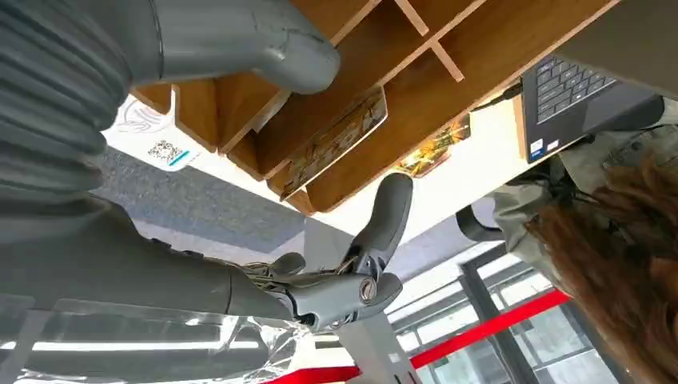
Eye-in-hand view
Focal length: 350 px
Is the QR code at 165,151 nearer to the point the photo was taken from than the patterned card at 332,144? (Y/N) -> N
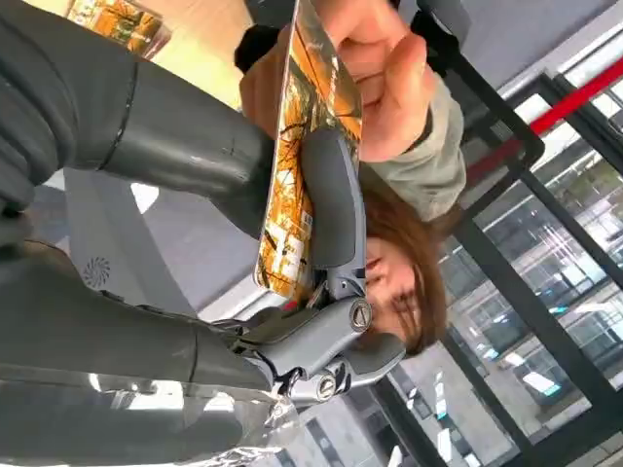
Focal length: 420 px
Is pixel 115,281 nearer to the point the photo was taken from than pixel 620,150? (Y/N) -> Y
